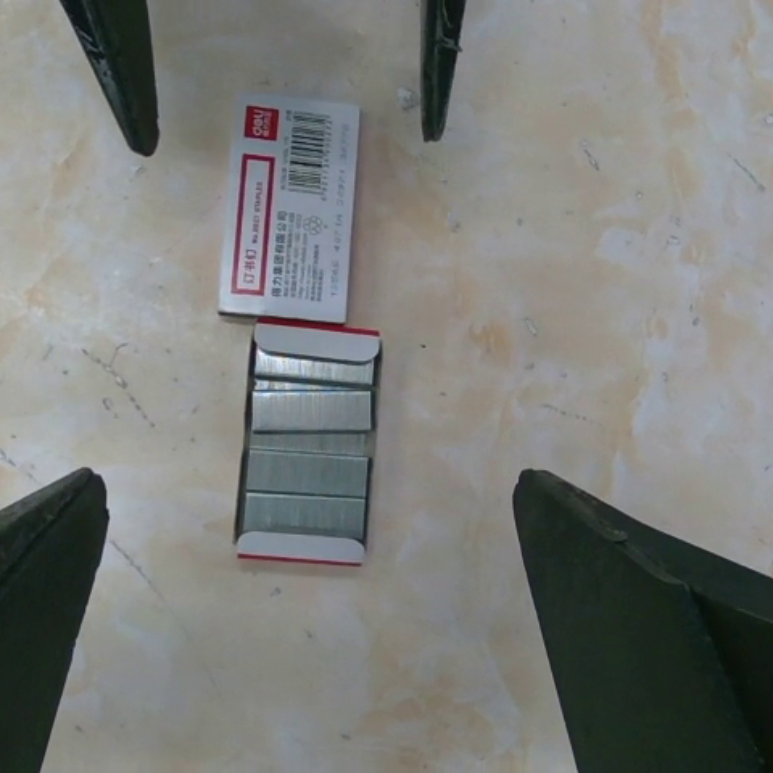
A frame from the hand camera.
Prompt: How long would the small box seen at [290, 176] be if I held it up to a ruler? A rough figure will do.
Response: It comes to about 67 millimeters.

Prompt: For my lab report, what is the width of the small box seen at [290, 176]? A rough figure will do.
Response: Probably around 38 millimeters.

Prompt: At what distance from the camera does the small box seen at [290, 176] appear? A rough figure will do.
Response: About 211 millimeters from the camera.

